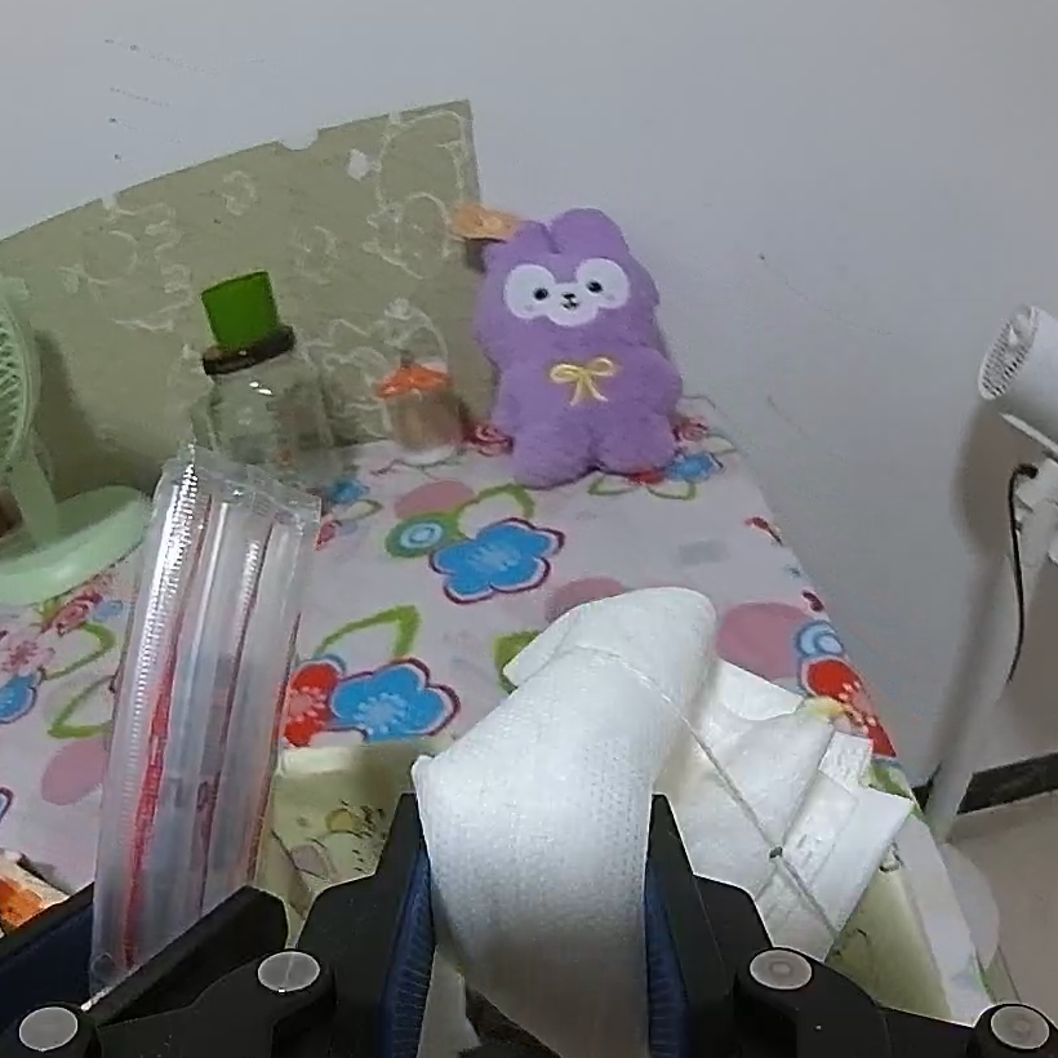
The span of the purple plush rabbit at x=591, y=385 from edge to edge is 12.3 cm.
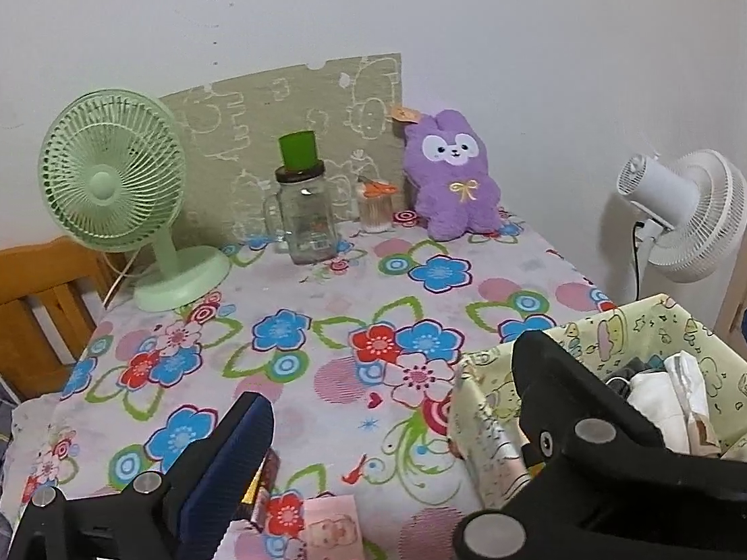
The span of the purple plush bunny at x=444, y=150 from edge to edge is 11.8 cm.
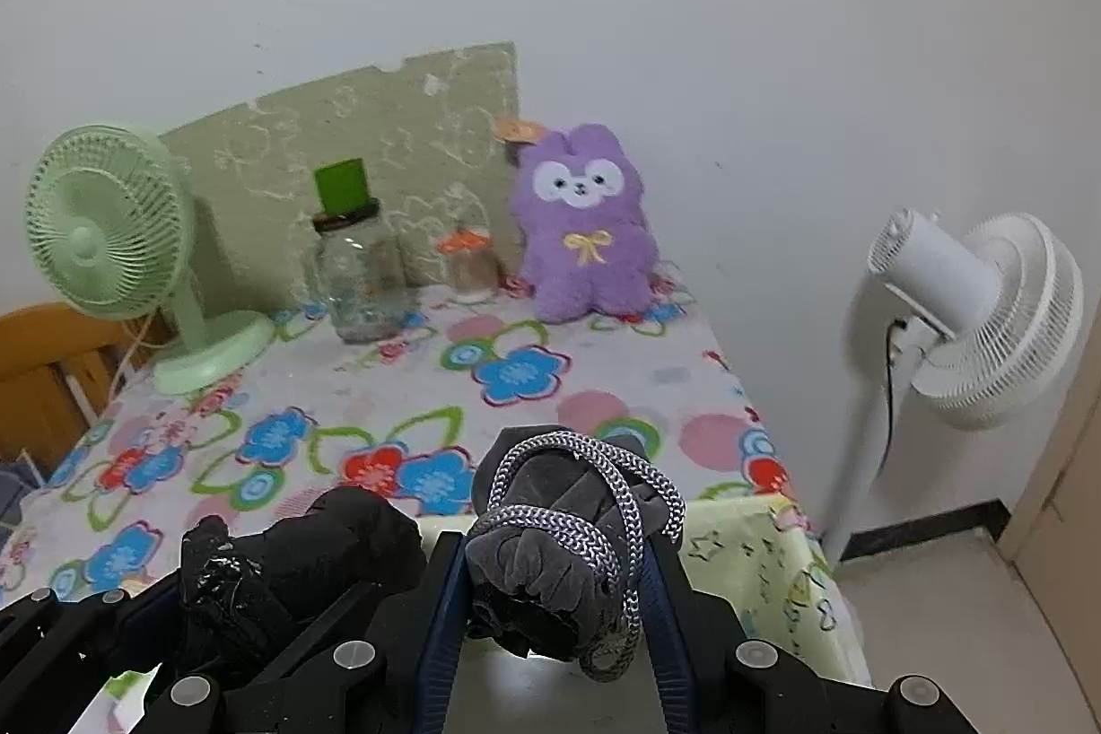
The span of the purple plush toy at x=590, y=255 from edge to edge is 12.1 cm.
